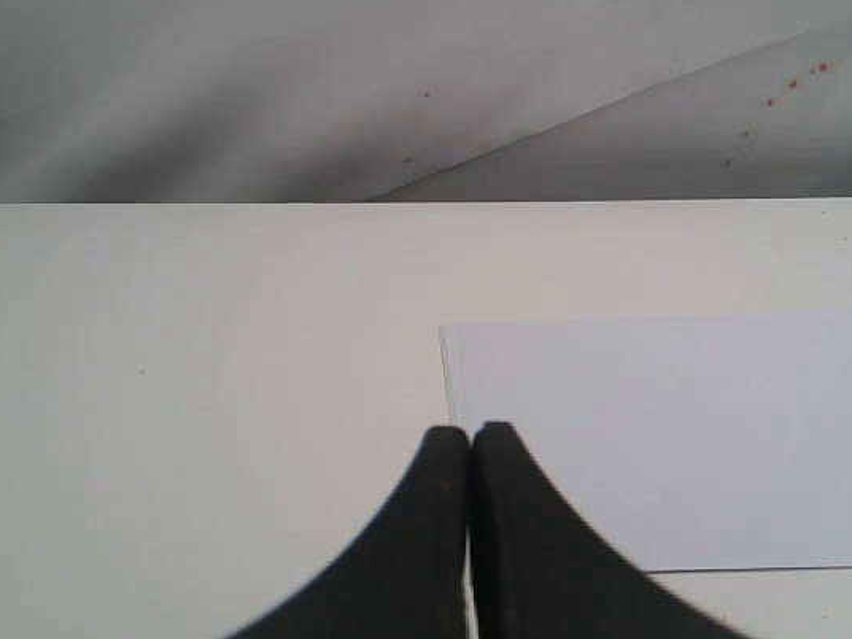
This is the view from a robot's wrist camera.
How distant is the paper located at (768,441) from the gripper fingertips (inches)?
Distance is 15.2 in.
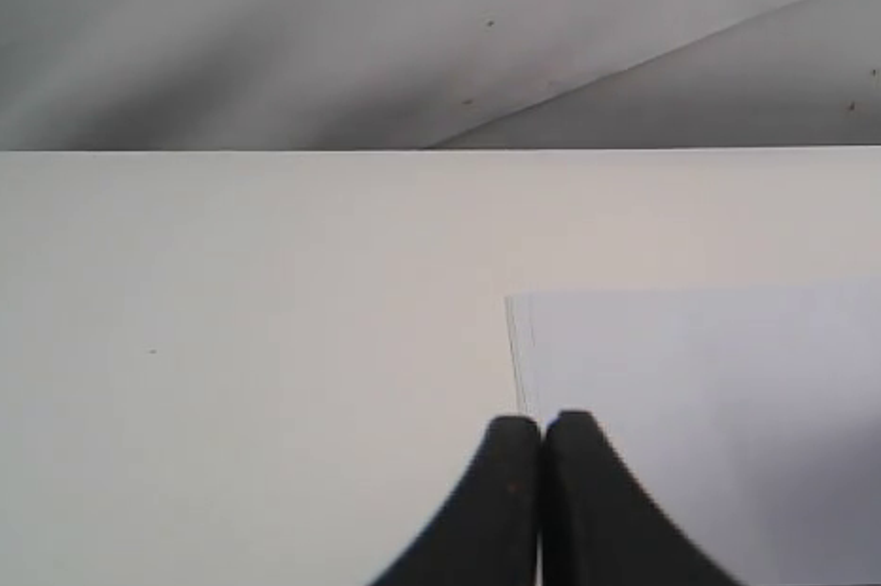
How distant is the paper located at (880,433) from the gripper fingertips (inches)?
Distance is 15.0 in.
